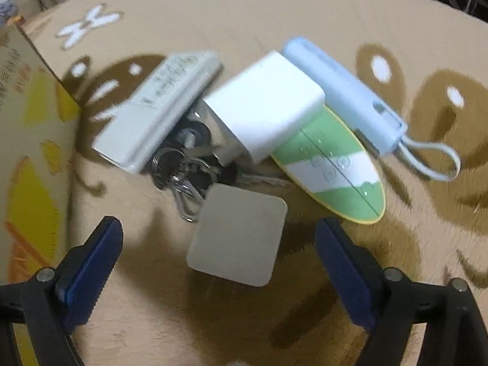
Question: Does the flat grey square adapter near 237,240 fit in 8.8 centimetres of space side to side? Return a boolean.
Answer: true

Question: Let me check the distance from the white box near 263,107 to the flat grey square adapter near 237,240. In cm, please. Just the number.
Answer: 8

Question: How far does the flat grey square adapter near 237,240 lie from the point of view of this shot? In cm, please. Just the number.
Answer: 13

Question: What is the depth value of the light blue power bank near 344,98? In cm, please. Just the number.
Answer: 16

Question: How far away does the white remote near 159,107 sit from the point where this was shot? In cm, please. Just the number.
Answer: 17

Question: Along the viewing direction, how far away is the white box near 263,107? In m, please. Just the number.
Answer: 0.16

